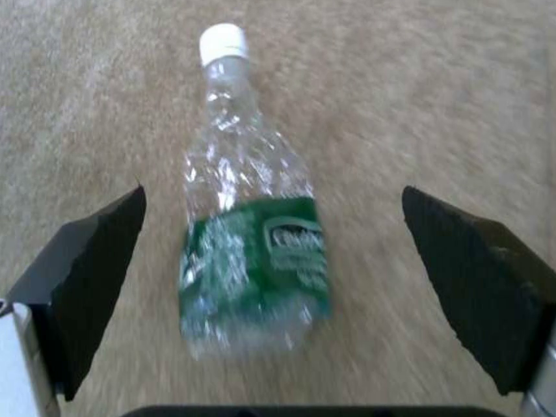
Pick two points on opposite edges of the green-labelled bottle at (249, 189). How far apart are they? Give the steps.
Physical size ≈ 9.1 cm
Endpoints: (184, 191), (312, 188)
Apparent size = √((312 − 184)² + (191 − 188)²) = 128 px
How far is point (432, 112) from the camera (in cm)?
22.8
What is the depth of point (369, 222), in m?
0.208
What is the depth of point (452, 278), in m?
0.097
